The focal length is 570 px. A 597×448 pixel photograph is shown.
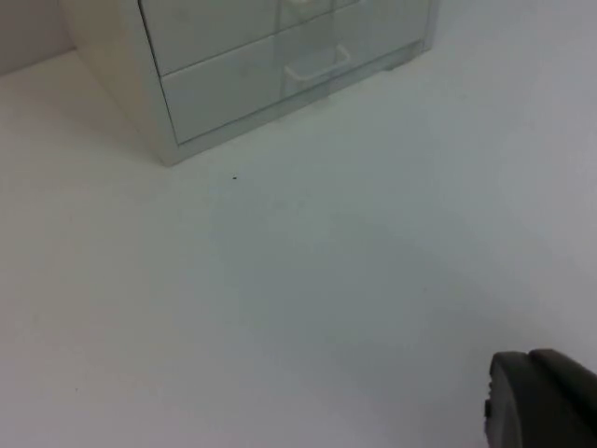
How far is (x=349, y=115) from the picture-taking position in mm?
613

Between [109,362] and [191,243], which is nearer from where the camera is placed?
[109,362]

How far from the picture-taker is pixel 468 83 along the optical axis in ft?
2.103

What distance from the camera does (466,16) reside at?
729 mm

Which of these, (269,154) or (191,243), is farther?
(269,154)

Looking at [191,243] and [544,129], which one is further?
[544,129]

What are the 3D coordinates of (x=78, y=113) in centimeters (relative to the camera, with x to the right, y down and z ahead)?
(-24.3, -13.2, 62.9)

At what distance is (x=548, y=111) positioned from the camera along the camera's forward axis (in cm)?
60.6

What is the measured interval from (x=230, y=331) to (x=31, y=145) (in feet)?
1.043

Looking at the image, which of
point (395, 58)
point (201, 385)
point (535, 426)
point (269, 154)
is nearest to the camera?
point (535, 426)

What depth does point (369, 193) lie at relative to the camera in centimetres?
53.9

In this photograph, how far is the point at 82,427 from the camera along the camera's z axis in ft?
1.326

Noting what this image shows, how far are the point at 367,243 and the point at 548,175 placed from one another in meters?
0.193

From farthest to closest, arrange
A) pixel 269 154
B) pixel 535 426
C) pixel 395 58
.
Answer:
pixel 395 58 → pixel 269 154 → pixel 535 426

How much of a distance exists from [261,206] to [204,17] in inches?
6.68

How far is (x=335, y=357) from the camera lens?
43.1 cm

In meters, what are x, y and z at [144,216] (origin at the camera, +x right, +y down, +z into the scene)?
(-0.146, -0.017, 0.530)

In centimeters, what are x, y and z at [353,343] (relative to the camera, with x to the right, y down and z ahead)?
(3.9, 8.4, 43.8)

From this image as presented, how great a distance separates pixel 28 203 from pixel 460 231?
40.0cm

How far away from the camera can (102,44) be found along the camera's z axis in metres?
0.553

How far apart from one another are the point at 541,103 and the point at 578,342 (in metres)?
0.289

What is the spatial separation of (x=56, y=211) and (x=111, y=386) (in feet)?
0.645

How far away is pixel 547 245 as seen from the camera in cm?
49.3
